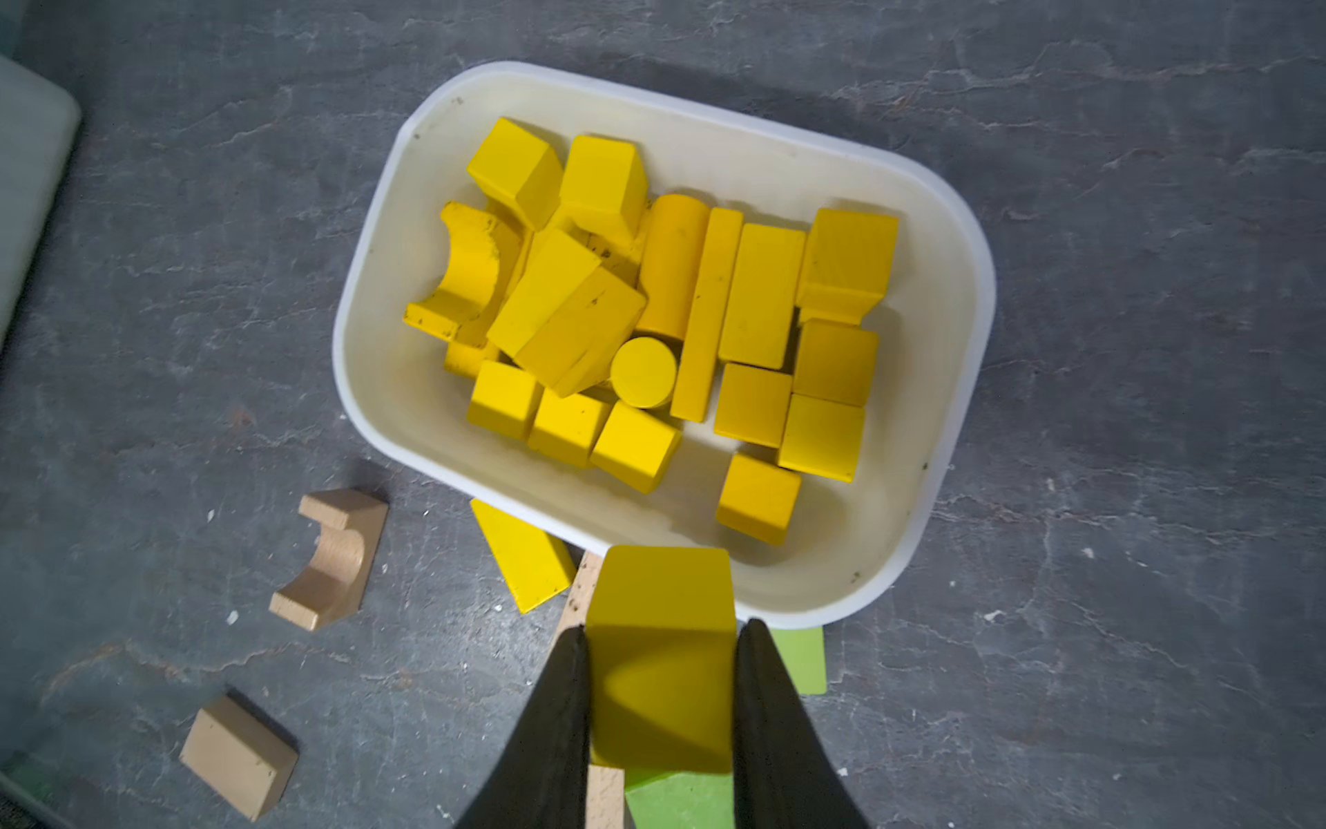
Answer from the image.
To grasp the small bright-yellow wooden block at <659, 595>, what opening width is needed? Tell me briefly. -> 2.6 centimeters, roughly.
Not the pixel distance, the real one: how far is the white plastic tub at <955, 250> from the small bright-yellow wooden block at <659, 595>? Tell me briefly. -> 15.5 centimeters
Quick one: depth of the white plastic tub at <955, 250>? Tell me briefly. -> Looks like 16.4 centimeters.
